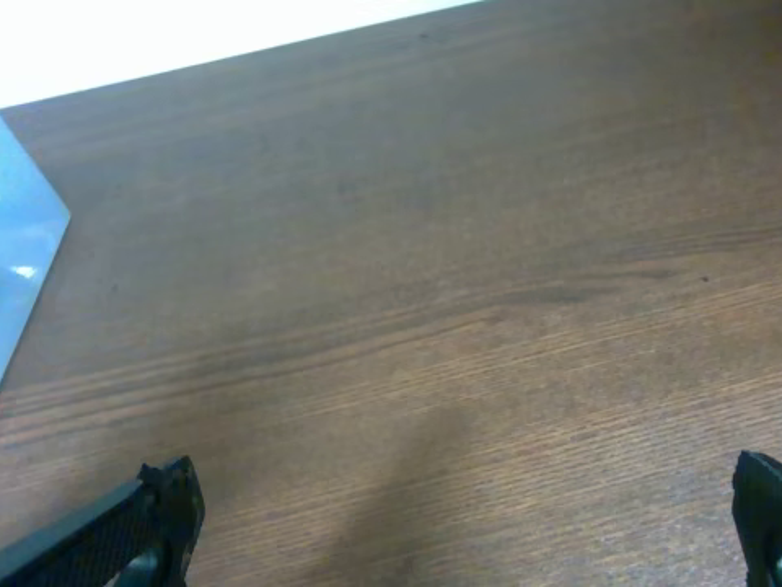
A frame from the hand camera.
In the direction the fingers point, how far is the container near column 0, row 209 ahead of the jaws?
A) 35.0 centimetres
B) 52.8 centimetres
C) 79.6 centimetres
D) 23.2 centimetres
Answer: D
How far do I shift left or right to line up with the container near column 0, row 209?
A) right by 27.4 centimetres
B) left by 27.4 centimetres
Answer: B
